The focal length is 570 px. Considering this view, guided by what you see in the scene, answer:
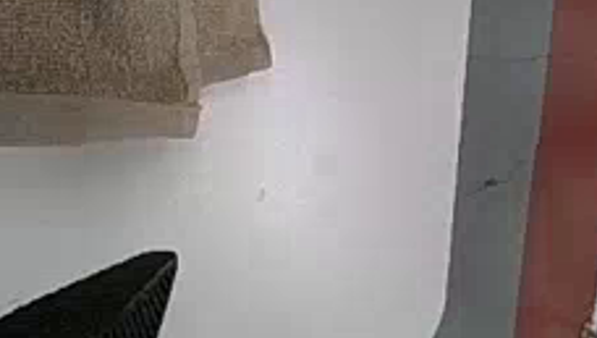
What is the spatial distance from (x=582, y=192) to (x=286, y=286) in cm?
243.9

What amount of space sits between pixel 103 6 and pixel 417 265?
0.262 metres

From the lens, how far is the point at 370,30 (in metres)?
0.311

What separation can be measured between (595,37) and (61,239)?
2346mm

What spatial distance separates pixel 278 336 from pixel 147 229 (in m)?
0.107

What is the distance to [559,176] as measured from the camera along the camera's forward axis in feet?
7.239

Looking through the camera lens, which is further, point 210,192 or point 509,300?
point 509,300

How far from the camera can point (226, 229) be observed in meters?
0.290

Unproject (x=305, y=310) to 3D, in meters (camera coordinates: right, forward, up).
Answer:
(0.005, 0.336, -0.080)

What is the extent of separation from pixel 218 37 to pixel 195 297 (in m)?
0.124

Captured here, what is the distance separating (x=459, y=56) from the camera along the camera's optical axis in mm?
363

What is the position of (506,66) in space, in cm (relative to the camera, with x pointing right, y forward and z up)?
(67.9, 176.1, 33.2)

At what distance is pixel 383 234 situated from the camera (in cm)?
36.1

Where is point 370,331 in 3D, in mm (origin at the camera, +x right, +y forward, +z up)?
(48, 377, -105)

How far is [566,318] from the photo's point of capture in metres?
2.658

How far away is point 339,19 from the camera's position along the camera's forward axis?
0.296m

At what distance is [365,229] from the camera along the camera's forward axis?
0.350 m

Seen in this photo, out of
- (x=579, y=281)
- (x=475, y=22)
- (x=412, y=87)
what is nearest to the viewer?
(x=412, y=87)

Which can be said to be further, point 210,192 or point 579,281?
point 579,281

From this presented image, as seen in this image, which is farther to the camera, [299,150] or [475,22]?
[475,22]

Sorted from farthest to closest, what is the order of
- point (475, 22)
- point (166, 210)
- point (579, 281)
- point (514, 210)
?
point (579, 281), point (514, 210), point (475, 22), point (166, 210)

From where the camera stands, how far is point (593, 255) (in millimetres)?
2677

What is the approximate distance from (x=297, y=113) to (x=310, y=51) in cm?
3.3
